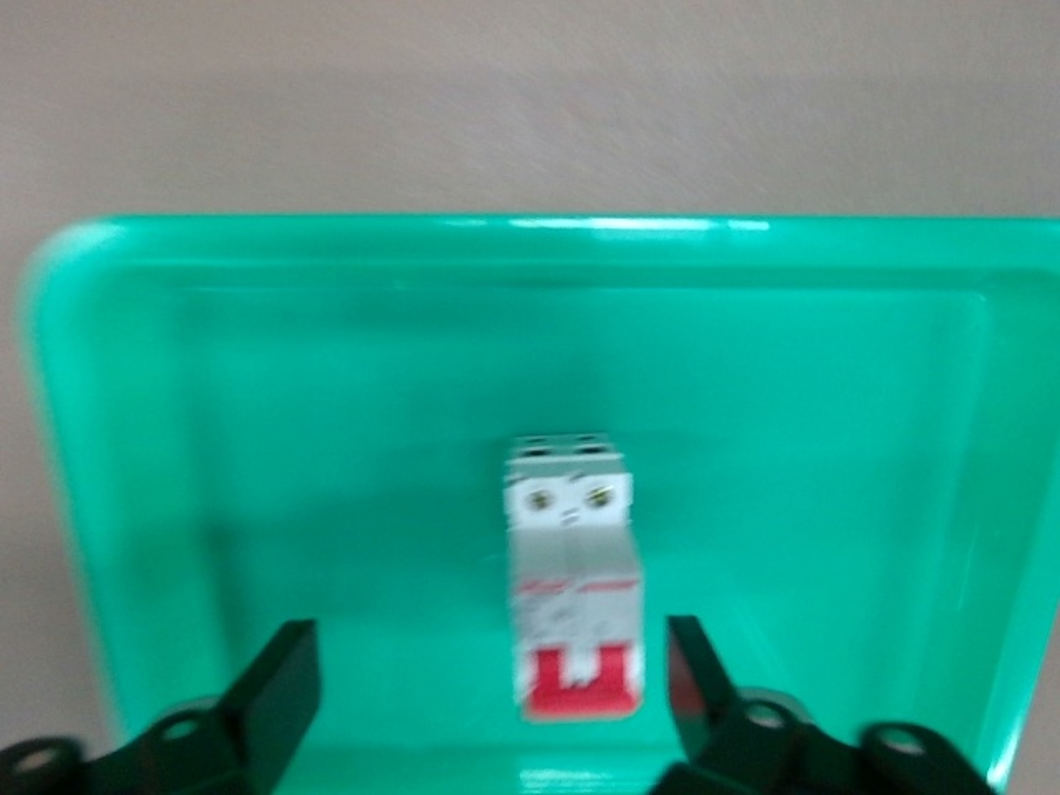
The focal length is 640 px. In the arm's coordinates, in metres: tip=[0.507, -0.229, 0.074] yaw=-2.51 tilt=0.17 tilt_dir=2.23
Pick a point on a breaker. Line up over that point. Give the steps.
Breaker: pixel (572, 572)
Spot straight below the gripper: (501, 502)
Offset right in the image ≈ 0.022 m
Offset up in the image ≈ 0.008 m (measured parallel to the ground, though from here the point appears below the landing spot)
Image right, in the arm's axes = (cos(yaw), sin(yaw)) = (cos(-2.51), sin(-2.51)) = (-0.807, -0.590)
Image up, in the arm's axes = (-sin(yaw), cos(yaw)) = (0.590, -0.807)
Move = offset right × image right + offset up × image up = 0.022 × (-0.807, -0.590) + 0.008 × (0.590, -0.807) = (-0.013, -0.019) m
Target = tip + move = (0.507, -0.229) + (-0.013, -0.019) = (0.494, -0.248) m
Length of the move = √((-0.013)² + (-0.019)²) = 0.023 m
Already lined up (within 0.02 m)? 0.023 ≥ 0.02, so no
